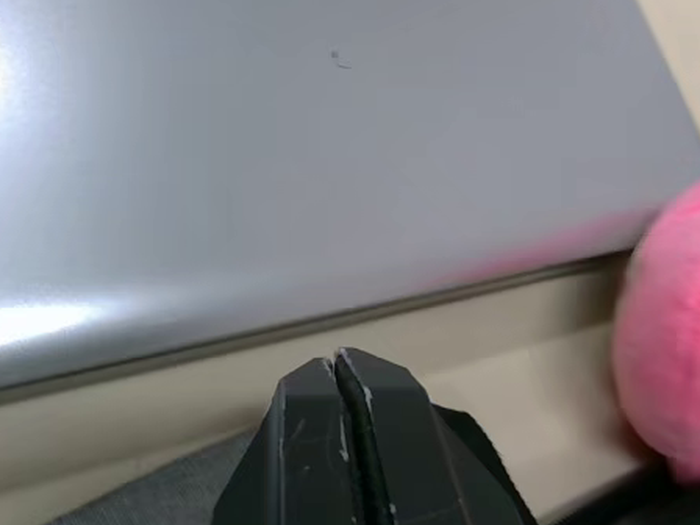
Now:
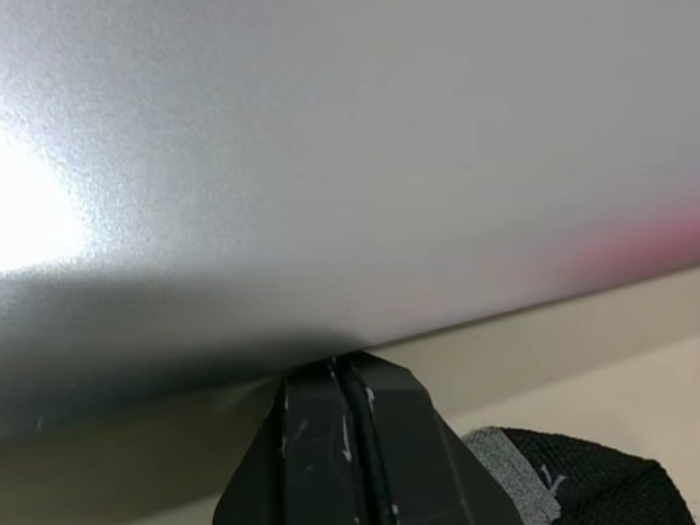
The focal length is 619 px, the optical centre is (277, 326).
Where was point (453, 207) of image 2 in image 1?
[279, 227]
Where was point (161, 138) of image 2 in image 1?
[82, 189]
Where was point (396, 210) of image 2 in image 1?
[238, 230]
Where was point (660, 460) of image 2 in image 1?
[471, 412]
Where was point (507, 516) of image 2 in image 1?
on the gripper
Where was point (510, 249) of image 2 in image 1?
[328, 255]
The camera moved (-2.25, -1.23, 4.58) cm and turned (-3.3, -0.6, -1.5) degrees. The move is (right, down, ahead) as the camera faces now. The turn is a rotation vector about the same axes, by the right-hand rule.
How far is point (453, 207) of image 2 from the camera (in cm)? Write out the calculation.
Match in image 1: (279, 227)
Lens distortion: small
With the camera's turn undone = (279, 227) rotated by (3.3, 0.6, 1.5) degrees = (289, 190)
Shift in x = 289 - 453 = -164 px
Pixels from centre = 289 - 277 = 12 px
Depth = (focal length * move right - pixels from centre * move ahead) / shift = (619 * (-2.25) - 12 * 4.58) / (-164) = (-1392.75 - 54.96) / (-164) = -1447.71 / (-164) = 8.8 cm
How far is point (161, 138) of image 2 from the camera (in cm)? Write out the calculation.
Match in image 1: (82, 189)
Lens distortion: small
With the camera's turn undone = (82, 189) rotated by (3.3, 0.6, 1.5) degrees = (90, 147)
Shift in x = 90 - 161 = -71 px
Pixels from centre = 90 - 277 = -187 px
Depth = (focal length * move right - pixels from centre * move ahead) / shift = (619 * (-2.25) - (-187) * 4.58) / (-71) = (-1392.75 - (-856.46)) / (-71) = -536.29 / (-71) = 7.6 cm
